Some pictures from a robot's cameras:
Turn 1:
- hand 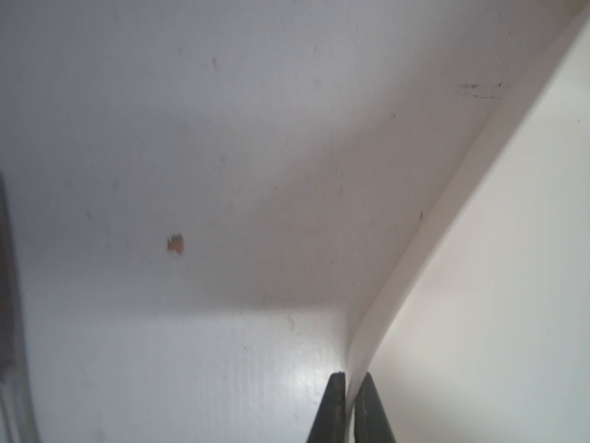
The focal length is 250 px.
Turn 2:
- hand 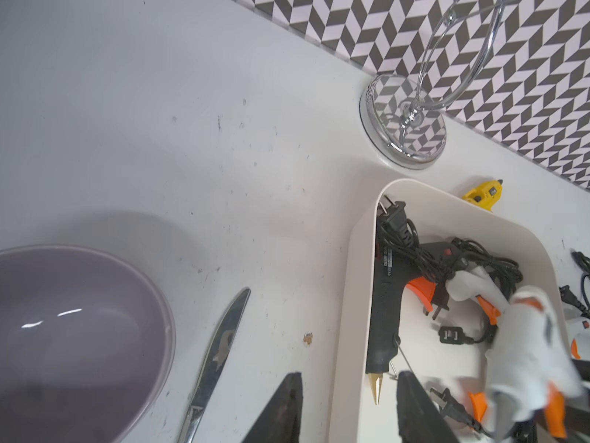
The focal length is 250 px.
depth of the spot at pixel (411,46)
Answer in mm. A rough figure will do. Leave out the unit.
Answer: 343
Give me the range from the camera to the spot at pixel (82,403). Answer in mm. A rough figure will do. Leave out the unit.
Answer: 167
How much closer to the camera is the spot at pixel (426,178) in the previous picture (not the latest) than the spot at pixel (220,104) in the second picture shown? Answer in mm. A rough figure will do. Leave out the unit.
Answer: 126
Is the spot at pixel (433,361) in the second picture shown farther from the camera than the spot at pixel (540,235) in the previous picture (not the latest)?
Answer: Yes
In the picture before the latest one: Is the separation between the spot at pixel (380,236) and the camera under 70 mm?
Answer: No
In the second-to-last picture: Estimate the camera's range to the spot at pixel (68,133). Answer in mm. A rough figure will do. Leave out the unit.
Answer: 148
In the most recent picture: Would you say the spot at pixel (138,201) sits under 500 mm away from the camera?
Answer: Yes
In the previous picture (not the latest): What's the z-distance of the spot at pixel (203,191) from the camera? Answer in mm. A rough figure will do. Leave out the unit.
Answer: 145
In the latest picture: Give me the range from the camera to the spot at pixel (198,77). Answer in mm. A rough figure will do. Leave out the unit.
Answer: 261
